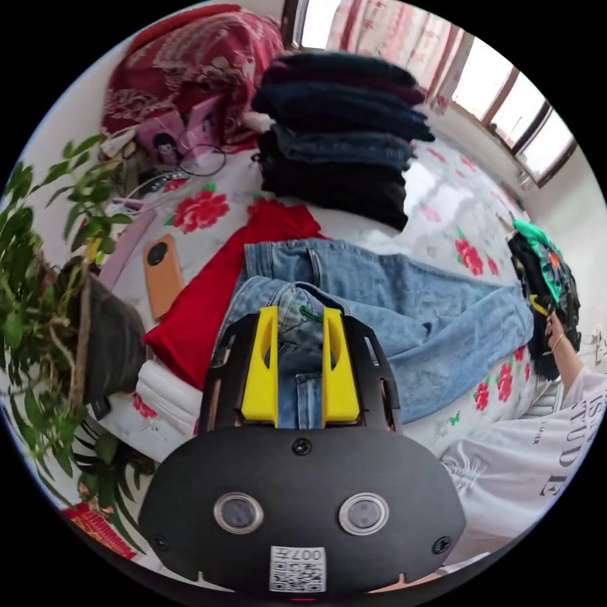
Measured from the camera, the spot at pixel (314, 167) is 0.294 m away.
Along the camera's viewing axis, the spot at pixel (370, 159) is 0.294 m out.
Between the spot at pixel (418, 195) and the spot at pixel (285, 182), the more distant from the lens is the spot at pixel (418, 195).
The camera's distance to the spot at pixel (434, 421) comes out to 0.268 m.
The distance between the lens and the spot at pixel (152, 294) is 0.276 m.
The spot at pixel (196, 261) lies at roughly 0.310 m from the camera.
